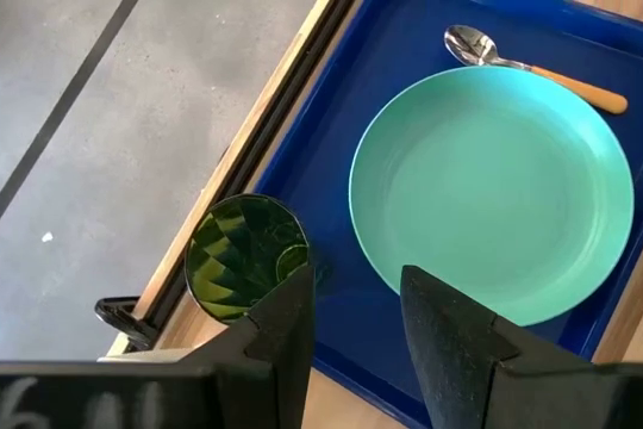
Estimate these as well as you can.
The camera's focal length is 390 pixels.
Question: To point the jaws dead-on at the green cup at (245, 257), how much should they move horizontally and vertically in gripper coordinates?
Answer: Left by 8.2 centimeters, down by 9.2 centimeters.

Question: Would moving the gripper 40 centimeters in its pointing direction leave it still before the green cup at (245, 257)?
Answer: No.

